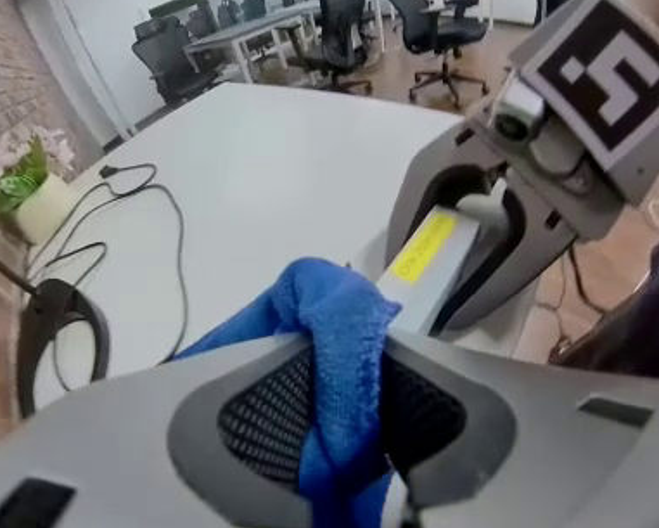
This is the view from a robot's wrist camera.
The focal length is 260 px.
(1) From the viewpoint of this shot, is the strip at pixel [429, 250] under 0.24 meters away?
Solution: Yep.
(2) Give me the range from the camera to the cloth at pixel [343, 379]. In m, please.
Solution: 0.093
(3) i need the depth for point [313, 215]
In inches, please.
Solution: 9.6
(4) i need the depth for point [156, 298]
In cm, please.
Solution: 22.6
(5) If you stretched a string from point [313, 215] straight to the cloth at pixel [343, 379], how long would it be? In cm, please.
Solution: 17.6
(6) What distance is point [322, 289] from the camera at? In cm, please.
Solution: 11.6
